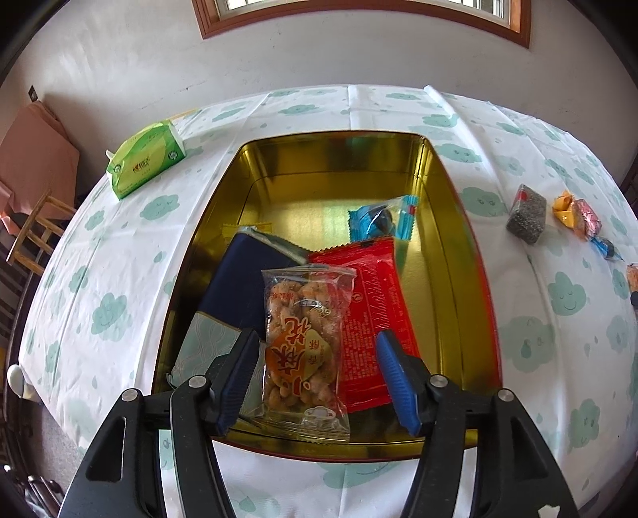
**Question:** Looking at this photo, what's the depth of the spot at pixel <297, 481>, in cm?
**Answer:** approximately 10.6 centimeters

**Question:** camera to the spot at pixel <492, 148> distance pls
Give it in cm.
**Answer:** approximately 25.3 centimeters

**Question:** quick q: the spot at pixel <351, 174> farther from cam than the spot at pixel <336, 417>? Reply YES or NO.
**Answer:** YES

**Question:** Checking: how far is the spot at pixel <351, 174> from the spot at pixel <434, 133>, in cm?
**Answer:** approximately 16.4 centimeters

**Question:** I want to know how far the spot at pixel <368, 360> is from the spot at pixel <297, 481>. Give it in cm.
**Answer:** approximately 8.9 centimeters

**Question:** depth from camera for the spot at pixel <434, 133>
Give it in cm.
**Answer:** approximately 27.6 centimeters

